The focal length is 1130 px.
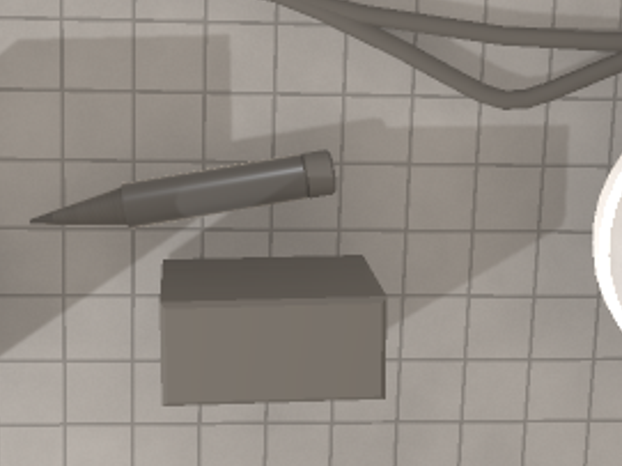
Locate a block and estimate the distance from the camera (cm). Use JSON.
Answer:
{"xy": [271, 331], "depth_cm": 30.8}

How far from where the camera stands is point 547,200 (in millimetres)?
355

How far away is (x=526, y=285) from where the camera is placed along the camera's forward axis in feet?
1.186

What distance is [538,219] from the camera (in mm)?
356

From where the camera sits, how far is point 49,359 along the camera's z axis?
1.149 ft

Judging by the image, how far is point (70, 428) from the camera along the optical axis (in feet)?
1.170

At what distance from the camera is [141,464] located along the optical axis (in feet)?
1.188

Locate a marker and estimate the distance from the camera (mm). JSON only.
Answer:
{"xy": [203, 193], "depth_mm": 329}

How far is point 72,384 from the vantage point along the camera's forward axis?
35.3 centimetres

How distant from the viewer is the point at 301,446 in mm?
366
